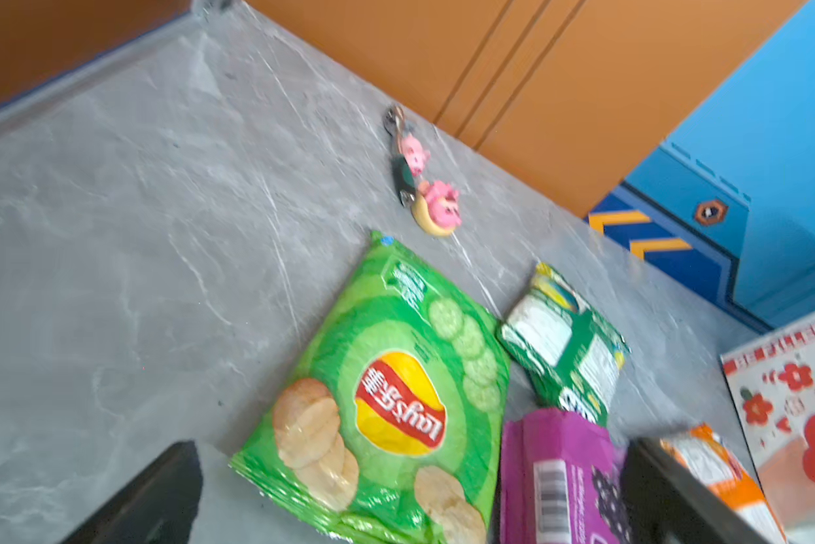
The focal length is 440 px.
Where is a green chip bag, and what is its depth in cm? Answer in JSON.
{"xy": [370, 449], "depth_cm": 30.1}
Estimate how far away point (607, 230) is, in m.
0.706
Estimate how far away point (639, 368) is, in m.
0.521
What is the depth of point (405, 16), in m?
0.581
